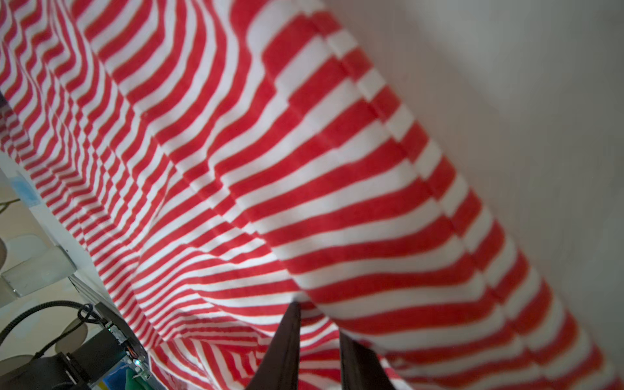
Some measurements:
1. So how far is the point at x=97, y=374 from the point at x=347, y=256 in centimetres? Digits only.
55.8
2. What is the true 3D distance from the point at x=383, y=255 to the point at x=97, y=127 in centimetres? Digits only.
16.9
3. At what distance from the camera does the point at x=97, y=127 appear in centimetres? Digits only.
12.7
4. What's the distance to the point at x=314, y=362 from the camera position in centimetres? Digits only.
10.8
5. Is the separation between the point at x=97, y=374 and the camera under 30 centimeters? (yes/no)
No
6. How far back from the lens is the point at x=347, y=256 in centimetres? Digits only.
7.5
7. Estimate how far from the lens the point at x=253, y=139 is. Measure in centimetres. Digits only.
7.0
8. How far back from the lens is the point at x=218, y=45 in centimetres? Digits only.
6.1
